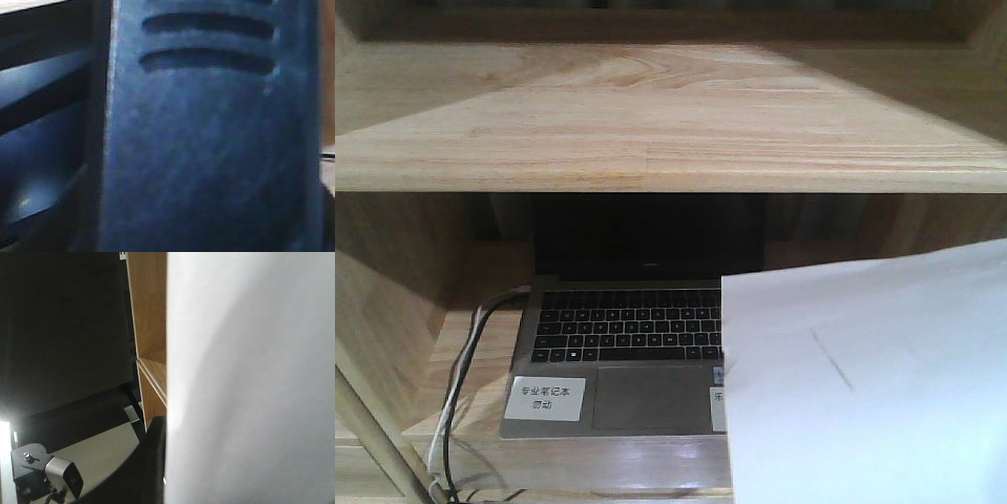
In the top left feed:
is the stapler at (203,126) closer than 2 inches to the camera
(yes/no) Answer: no
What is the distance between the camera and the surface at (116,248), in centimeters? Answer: 8.3 centimeters
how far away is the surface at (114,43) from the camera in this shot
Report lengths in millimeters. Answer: 85 millimeters
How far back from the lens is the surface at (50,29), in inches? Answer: 23.5 inches
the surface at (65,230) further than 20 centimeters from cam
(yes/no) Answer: no
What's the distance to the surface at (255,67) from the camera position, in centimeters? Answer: 8.7 centimeters
